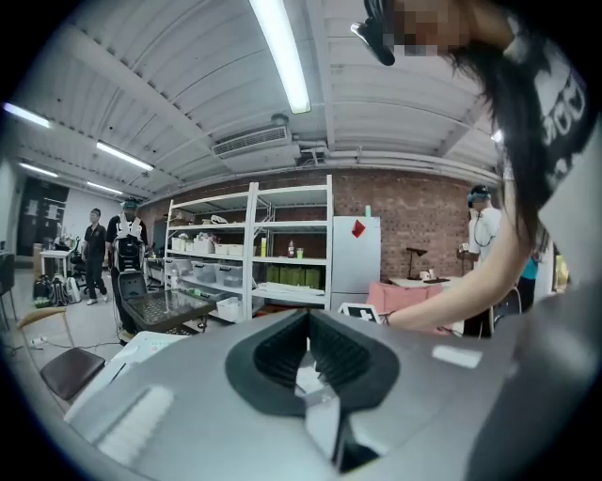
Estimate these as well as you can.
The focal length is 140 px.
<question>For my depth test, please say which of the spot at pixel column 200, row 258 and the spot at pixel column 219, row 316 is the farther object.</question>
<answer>The spot at pixel column 200, row 258 lies farther out.</answer>
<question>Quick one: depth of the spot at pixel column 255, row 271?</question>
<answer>Somewhere near 214 cm.</answer>
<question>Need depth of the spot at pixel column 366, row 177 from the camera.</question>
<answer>217 cm from the camera.</answer>
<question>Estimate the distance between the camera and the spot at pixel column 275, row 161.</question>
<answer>Looks like 217 cm.</answer>
